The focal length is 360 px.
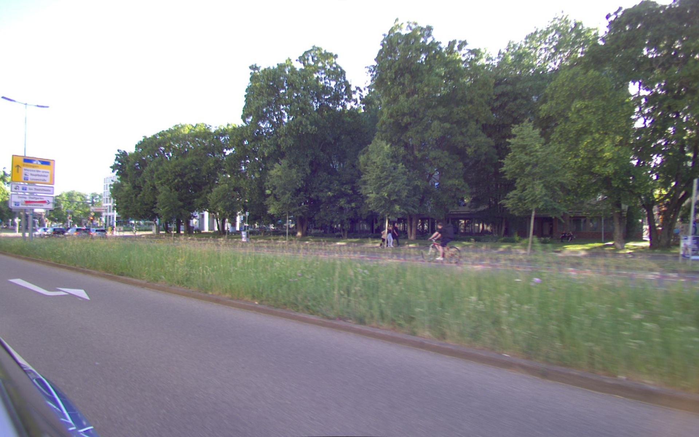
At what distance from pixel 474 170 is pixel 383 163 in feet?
101

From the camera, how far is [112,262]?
1022 centimetres

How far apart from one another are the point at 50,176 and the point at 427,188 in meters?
25.5

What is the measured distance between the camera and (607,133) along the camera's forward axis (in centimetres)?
2283

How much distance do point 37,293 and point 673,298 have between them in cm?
1173

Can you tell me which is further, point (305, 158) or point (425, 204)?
point (305, 158)

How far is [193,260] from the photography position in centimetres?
1090

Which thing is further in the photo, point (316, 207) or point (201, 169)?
point (201, 169)

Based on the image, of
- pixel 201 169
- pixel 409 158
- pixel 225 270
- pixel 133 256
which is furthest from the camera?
pixel 201 169

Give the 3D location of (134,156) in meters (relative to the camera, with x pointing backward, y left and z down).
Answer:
(-51.35, 29.56, -8.33)

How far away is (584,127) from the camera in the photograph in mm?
20146

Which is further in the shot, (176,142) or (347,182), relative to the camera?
(176,142)

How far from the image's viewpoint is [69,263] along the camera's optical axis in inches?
483

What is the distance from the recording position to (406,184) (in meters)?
23.5

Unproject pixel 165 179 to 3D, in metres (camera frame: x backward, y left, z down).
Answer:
(-43.23, 21.26, -4.35)

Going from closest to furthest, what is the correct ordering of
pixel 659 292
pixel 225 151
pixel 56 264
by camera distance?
pixel 659 292 < pixel 56 264 < pixel 225 151

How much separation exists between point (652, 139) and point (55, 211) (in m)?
41.1

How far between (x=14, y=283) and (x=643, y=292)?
1347 centimetres

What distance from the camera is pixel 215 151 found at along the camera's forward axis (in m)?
46.0

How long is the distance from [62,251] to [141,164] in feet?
154

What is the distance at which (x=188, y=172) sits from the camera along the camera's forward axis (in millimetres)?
42376

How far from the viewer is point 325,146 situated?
41067 millimetres

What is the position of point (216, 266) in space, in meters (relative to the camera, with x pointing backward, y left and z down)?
(-9.25, 3.24, 1.22)
